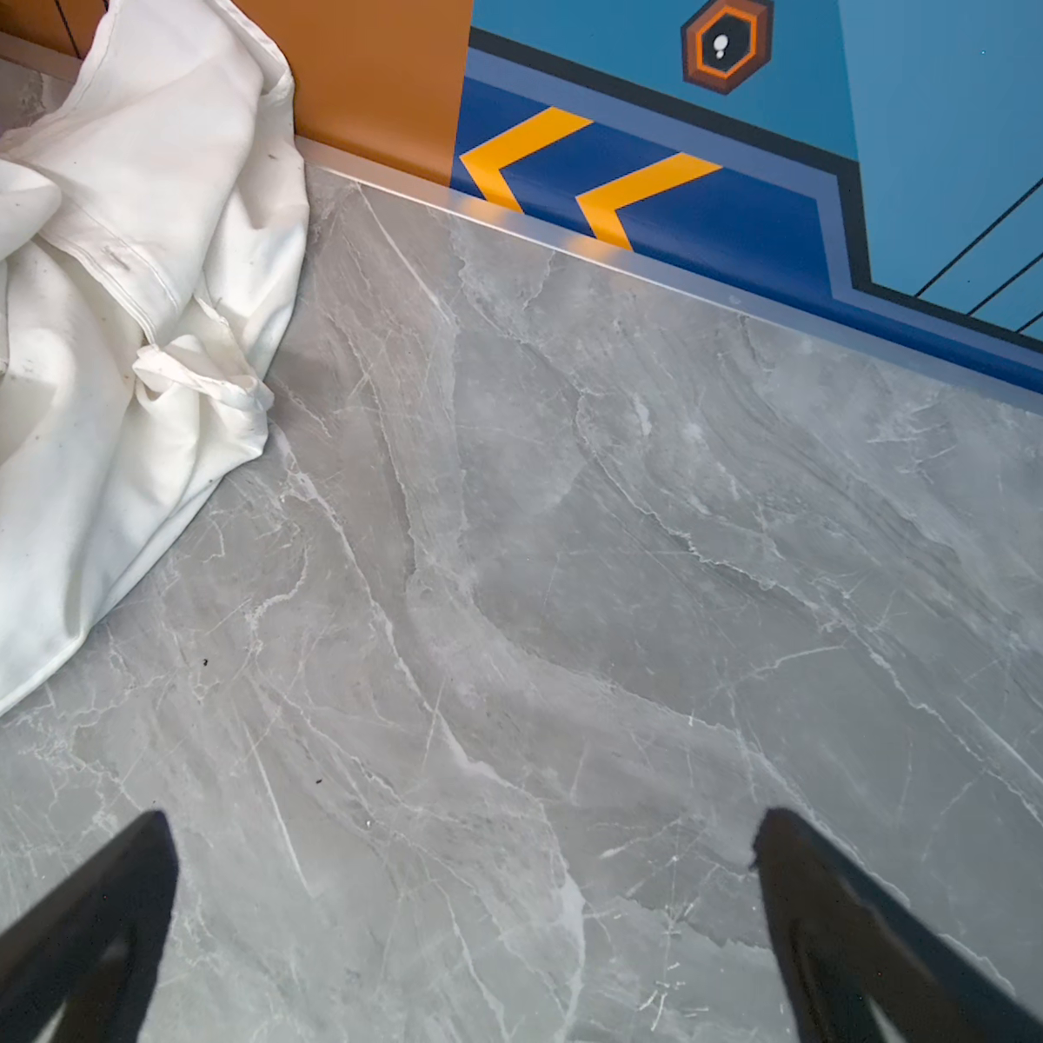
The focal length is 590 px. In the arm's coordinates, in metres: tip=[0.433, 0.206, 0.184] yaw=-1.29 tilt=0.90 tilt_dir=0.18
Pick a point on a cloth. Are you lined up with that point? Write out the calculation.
Cloth: at (47, 360)
Spot straight below the gripper: (411, 809)
Offset right in the picture ≈ -0.154 m
Offset up in the picture ≈ 0.157 m
Picture right, in the arm's axes = (cos(yaw), sin(yaw)) = (cos(-1.29), sin(-1.29)) = (0.277, -0.961)
Picture up, in the arm's axes = (-sin(yaw), cos(yaw)) = (0.961, 0.277)
Move = offset right × picture right + offset up × picture up = -0.154 × (0.277, -0.961) + 0.157 × (0.961, 0.277) = (0.108, 0.191) m
Target = tip + move = (0.433, 0.206) + (0.108, 0.191) = (0.541, 0.397) m
Length of the move = √(0.108² + 0.191²) = 0.219 m
Lined up (within 0.02 m)? 0.219 ≥ 0.02, so no
